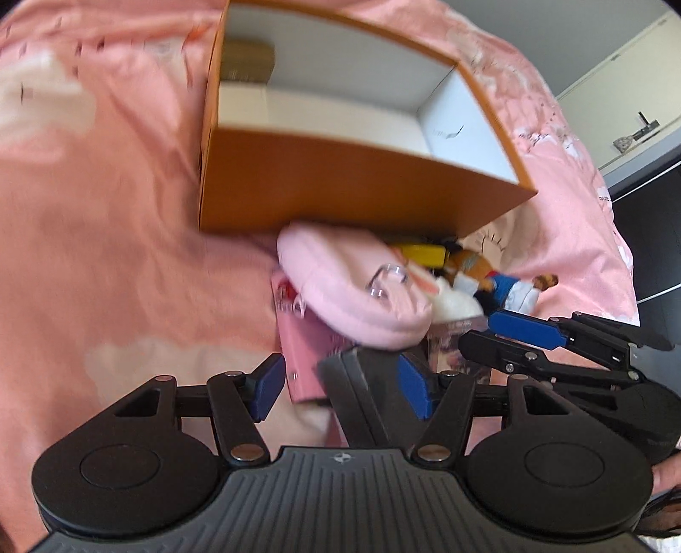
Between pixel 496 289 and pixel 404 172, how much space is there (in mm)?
160

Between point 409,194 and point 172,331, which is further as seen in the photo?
point 409,194

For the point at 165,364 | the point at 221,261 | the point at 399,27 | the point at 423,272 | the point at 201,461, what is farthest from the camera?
the point at 399,27

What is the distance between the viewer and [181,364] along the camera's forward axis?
0.523ft

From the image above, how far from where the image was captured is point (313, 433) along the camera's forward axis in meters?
0.188

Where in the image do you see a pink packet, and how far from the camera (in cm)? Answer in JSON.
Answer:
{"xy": [302, 362], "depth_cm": 19.4}

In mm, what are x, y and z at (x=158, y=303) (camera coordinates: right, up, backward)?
(-112, -11, -172)

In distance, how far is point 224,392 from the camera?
8.5 cm

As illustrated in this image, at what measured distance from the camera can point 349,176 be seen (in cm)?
18.6

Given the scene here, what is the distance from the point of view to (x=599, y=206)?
0.365 m

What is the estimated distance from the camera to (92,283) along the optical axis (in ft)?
0.424

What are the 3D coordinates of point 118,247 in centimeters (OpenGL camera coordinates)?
(-13.7, 2.3, -15.9)

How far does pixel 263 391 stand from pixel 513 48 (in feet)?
4.917

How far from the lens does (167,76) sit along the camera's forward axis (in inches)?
8.66

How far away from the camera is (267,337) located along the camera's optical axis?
8.02 inches

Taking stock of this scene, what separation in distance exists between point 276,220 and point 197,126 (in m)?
0.122

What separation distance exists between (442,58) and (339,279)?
0.328 metres

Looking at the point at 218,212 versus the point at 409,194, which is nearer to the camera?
the point at 218,212

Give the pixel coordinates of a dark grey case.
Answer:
[362, 391]
